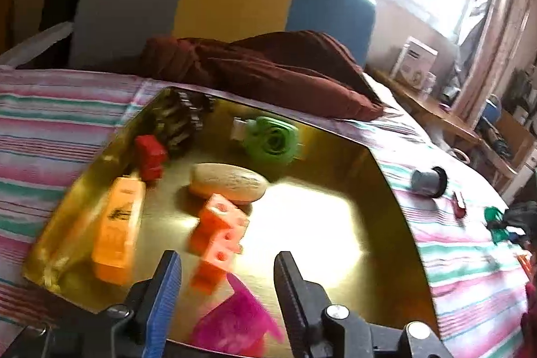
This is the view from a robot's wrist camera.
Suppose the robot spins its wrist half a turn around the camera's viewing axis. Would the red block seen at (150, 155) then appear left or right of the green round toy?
Right
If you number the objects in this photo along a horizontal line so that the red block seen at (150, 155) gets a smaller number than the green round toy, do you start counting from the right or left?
Left
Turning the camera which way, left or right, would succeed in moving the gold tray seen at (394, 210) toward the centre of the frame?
Right
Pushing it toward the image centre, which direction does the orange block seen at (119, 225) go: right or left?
Right
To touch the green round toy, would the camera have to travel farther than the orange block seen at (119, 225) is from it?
Yes
